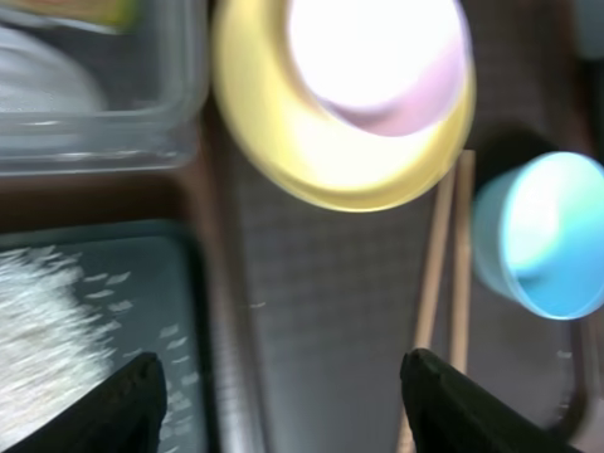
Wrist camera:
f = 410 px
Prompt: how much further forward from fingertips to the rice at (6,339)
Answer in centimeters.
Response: 10.2 centimeters

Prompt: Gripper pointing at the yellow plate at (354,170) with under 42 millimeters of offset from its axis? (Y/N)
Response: N

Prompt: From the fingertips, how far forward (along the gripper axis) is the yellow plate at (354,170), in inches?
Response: 8.1 inches

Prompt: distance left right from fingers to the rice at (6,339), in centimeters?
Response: 15.0 centimeters to the left

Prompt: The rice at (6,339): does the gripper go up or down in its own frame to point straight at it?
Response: down

